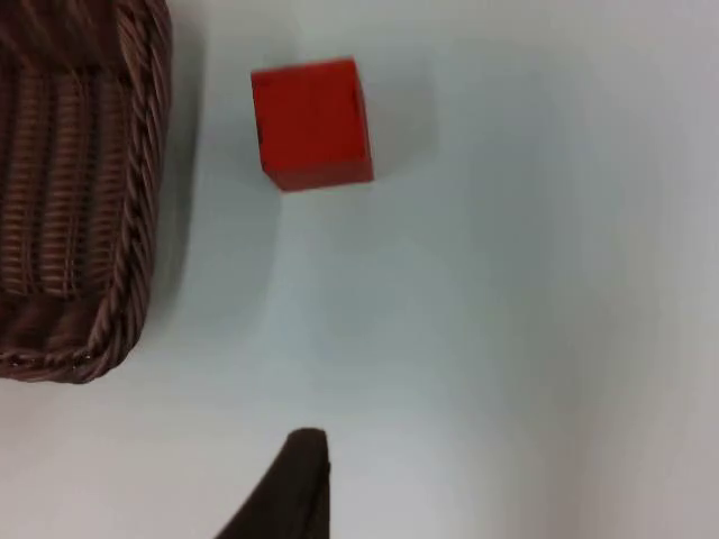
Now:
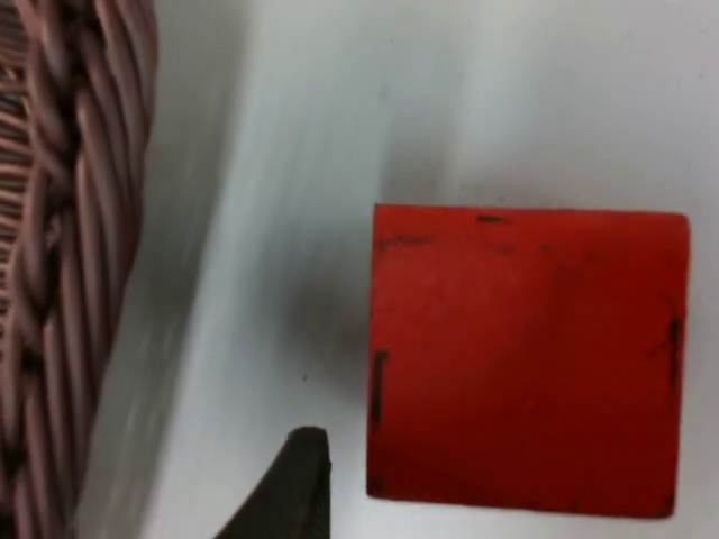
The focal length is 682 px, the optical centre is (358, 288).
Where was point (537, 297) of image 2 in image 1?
[314, 85]
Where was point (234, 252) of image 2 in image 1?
[212, 128]
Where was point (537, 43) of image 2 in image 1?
[329, 20]
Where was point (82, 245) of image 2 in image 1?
[155, 83]
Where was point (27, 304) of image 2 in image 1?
[139, 105]
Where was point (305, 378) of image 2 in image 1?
[251, 178]
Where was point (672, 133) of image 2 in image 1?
[390, 46]
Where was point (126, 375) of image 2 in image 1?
[171, 191]
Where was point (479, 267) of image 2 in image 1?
[293, 80]
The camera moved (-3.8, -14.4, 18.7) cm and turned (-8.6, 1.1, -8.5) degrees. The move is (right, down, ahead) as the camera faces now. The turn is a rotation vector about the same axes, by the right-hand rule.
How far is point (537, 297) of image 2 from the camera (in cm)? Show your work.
Match in image 1: (314, 85)
Lens distortion: small
Corrected for the turn = (314, 85) rotated by (8.6, -1.1, 8.5) degrees = (338, -38)
Parallax in y = -38 − 297 = -335 px
Pixels from centre = -38 − 288 = -326 px
Depth = (focal length × move down − pixels from centre × move ahead) ÷ parallax = (682 × (-14.4) − (-326) × 18.7) ÷ (-335) = (-9820.8 − (-6096.2)) ÷ (-335) = -3724.6 ÷ (-335) = 11.1 cm
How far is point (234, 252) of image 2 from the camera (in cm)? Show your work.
Match in image 1: (212, 128)
Lens distortion: small
Corrected for the turn = (212, 128) rotated by (8.6, -1.1, 8.5) degrees = (225, -8)
Parallax in y = -8 − 252 = -260 px
Pixels from centre = -8 − 288 = -296 px
Depth = (focal length × move down − pixels from centre × move ahead) ÷ parallax = (682 × (-14.4) − (-296) × 18.7) ÷ (-260) = (-9820.8 − (-5535.2)) ÷ (-260) = -4285.6 ÷ (-260) = 16.5 cm
